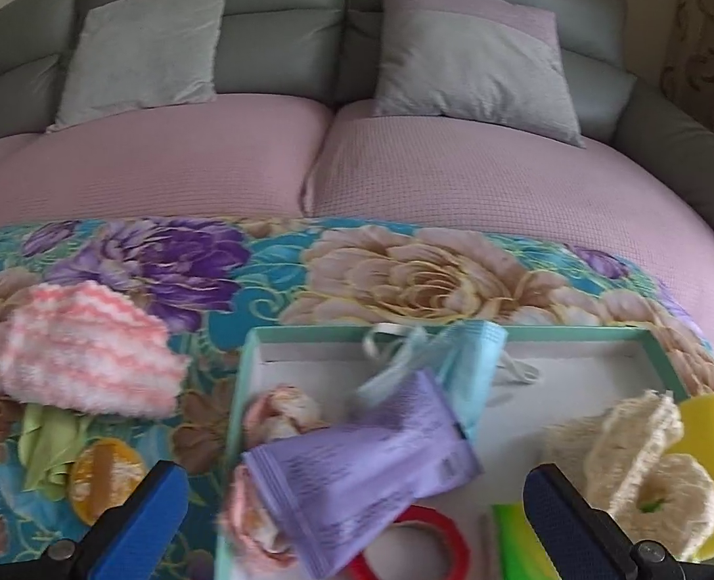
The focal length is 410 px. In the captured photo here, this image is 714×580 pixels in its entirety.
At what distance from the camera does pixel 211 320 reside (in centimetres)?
27.7

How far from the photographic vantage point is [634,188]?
567mm

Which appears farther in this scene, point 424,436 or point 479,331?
point 479,331

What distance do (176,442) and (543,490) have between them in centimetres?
19.6

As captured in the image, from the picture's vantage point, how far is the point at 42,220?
393 millimetres

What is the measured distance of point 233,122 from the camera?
61.2 cm

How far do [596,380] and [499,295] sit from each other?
0.106m

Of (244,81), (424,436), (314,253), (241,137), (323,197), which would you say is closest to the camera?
(424,436)

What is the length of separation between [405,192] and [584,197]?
0.267m

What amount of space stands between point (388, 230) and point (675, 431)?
29.5cm

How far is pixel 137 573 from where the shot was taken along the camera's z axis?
0.215ft

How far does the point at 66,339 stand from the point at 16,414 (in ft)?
0.272

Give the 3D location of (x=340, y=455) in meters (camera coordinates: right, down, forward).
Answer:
(-0.007, 0.067, 0.154)

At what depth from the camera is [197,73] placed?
2.277ft

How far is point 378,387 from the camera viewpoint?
21.0 cm

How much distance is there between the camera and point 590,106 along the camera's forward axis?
81.9cm

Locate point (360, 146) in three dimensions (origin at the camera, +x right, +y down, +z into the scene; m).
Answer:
(0.005, -0.208, 0.561)

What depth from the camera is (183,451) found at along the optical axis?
0.200 meters

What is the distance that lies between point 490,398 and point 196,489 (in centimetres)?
18.2

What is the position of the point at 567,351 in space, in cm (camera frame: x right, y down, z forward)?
(15.0, 4.0, 25.8)

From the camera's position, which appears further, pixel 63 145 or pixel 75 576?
pixel 63 145

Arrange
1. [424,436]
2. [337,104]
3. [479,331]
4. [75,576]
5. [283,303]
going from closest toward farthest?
[75,576] → [424,436] → [479,331] → [283,303] → [337,104]

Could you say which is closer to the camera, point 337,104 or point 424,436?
point 424,436
